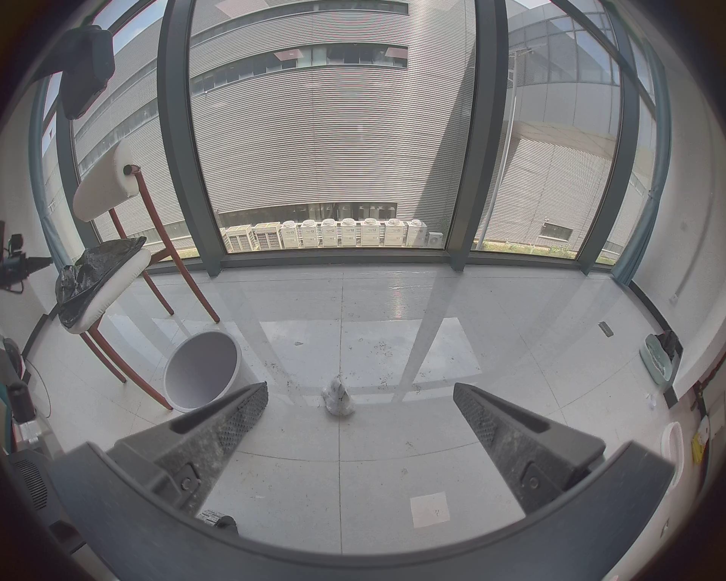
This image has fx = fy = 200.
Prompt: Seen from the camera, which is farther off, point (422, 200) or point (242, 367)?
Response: point (422, 200)

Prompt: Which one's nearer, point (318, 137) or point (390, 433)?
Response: point (390, 433)

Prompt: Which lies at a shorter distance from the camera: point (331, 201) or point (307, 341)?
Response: point (307, 341)

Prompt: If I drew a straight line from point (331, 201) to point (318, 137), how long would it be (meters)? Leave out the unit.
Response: 0.339

